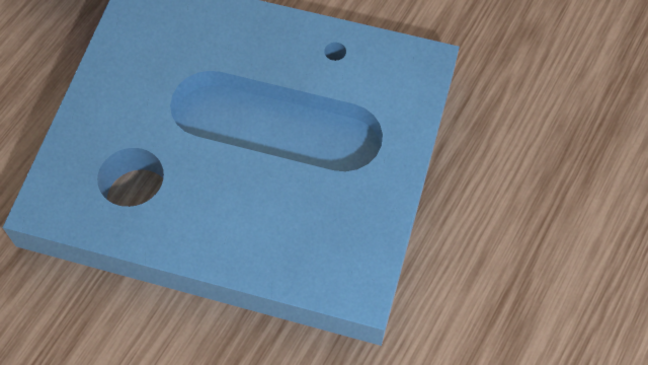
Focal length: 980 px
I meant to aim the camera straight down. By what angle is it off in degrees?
27
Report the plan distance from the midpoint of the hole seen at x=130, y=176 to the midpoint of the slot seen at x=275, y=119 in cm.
8.1
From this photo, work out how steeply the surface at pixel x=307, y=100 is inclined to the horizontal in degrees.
89
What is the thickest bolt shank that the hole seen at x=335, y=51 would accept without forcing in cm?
1.2
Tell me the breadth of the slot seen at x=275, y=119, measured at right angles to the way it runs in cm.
4.1
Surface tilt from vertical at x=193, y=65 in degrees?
90
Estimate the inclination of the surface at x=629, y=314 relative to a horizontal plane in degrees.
0
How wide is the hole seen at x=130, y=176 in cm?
3.4
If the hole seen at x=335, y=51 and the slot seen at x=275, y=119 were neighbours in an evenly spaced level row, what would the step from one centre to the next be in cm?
5.4
